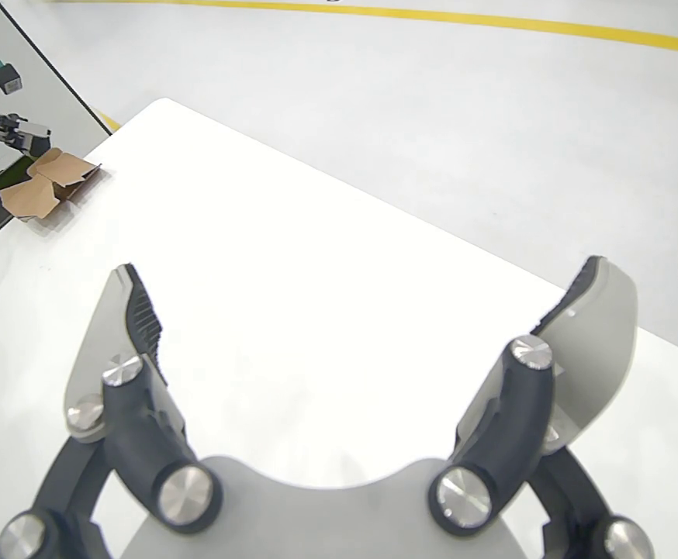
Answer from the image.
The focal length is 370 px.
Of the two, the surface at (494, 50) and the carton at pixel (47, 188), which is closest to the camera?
The carton at pixel (47, 188)

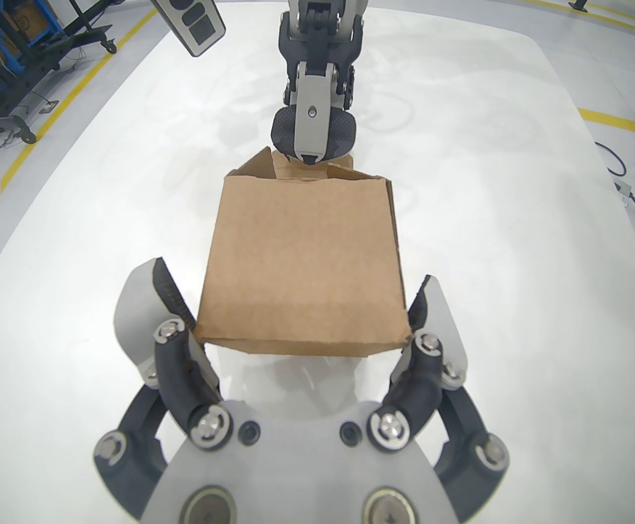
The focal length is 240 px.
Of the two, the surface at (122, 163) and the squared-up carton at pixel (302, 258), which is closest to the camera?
The squared-up carton at pixel (302, 258)

